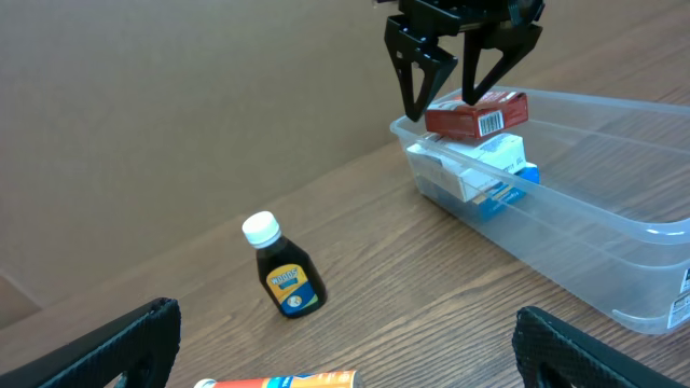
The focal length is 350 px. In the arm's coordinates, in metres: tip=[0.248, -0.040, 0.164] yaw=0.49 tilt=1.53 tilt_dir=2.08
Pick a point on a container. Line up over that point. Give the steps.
Container: pixel (595, 227)
Where the gripper would land: below the image
Gap right in the image ~ 0.126 m
Gap up in the image ~ 0.106 m
Image right, in the arm's axes = (cos(yaw), sin(yaw)) = (cos(0.49), sin(0.49)) = (0.882, 0.471)
Image up, in the arm's axes = (-sin(yaw), cos(yaw)) = (-0.471, 0.882)
Move = gap right * image right + gap up * image up = 0.126 * (0.882, 0.471) + 0.106 * (-0.471, 0.882) = (0.061, 0.153) m
Target = tip + move = (0.248, -0.040) + (0.061, 0.153) = (0.309, 0.113) m
Distance to move = sqrt(0.061**2 + 0.153**2) = 0.165 m
Lined up already (within 0.02 m)? 0.165 >= 0.02, so no
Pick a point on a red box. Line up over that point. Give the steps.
Red box: pixel (458, 120)
Where the gripper would land: below the image
Gap right in the image ~ 0.094 m
Gap up in the image ~ 0.275 m
Image right, in the arm's axes = (cos(yaw), sin(yaw)) = (cos(0.49), sin(0.49)) = (0.882, 0.471)
Image up, in the arm's axes = (-sin(yaw), cos(yaw)) = (-0.471, 0.882)
Move = gap right * image right + gap up * image up = 0.094 * (0.882, 0.471) + 0.275 * (-0.471, 0.882) = (-0.047, 0.287) m
Target = tip + move = (0.248, -0.040) + (-0.047, 0.287) = (0.201, 0.247) m
Distance to move = sqrt((-0.047)**2 + 0.287**2) = 0.291 m
Lined up already (within 0.02 m)? 0.291 >= 0.02, so no
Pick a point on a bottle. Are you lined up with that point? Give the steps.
Bottle: pixel (291, 280)
Where the gripper would land: below the image
Gap right in the image ~ -0.100 m
Gap up in the image ~ 0.179 m
Image right, in the arm's axes = (cos(yaw), sin(yaw)) = (cos(0.49), sin(0.49)) = (0.882, 0.471)
Image up, in the arm's axes = (-sin(yaw), cos(yaw)) = (-0.471, 0.882)
Move = gap right * image right + gap up * image up = -0.100 * (0.882, 0.471) + 0.179 * (-0.471, 0.882) = (-0.173, 0.111) m
Target = tip + move = (0.248, -0.040) + (-0.173, 0.111) = (0.075, 0.071) m
Distance to move = sqrt((-0.173)**2 + 0.111**2) = 0.206 m
Lined up (within 0.02 m)? 0.206 >= 0.02, so no
